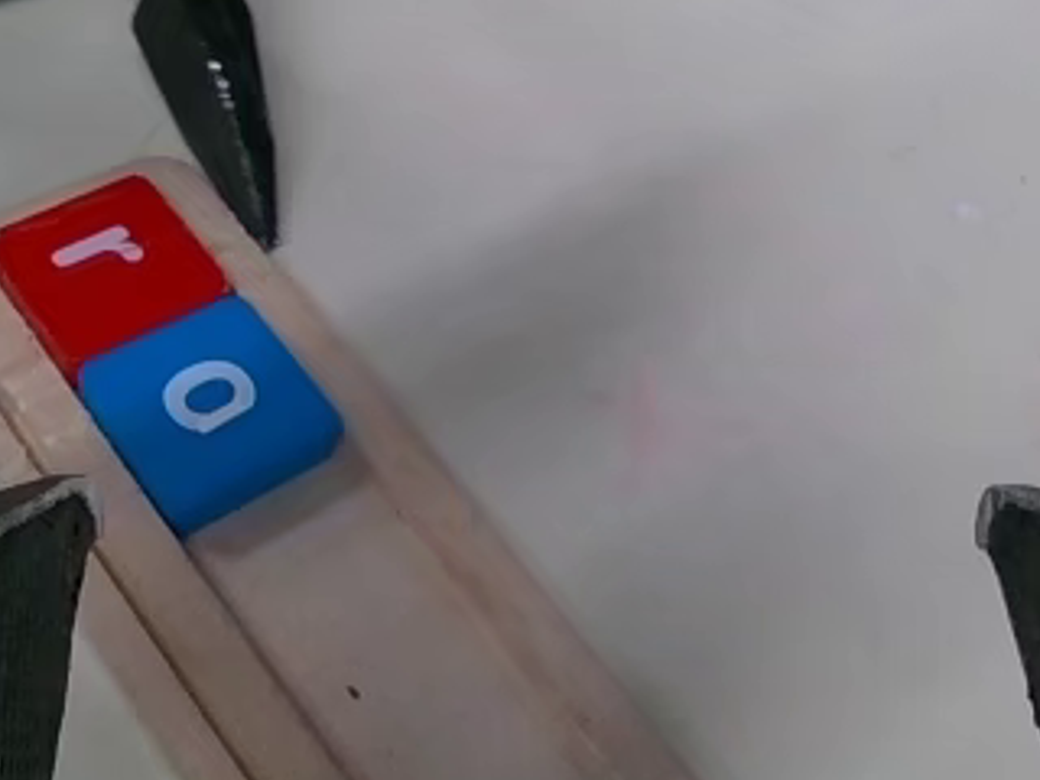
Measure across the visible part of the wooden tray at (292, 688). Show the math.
Real size: about 6.2 cm
Edges: (178, 766), (504, 546)
Size in pixels = sqrt((504 - 178)^2 + (766 - 546)^2) = 393 px
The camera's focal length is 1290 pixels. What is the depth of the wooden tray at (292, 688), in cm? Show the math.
Distance from the camera = focal length * real size / size in pixels = 1290 * 6.2 / 393 = 20.4 cm
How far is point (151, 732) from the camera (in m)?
0.19
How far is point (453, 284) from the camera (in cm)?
23.7
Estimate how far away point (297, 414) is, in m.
0.21
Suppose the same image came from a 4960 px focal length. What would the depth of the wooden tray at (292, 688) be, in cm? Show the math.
Distance from the camera = focal length * real size / size in pixels = 4960 * 6.2 / 393 = 78.2 cm
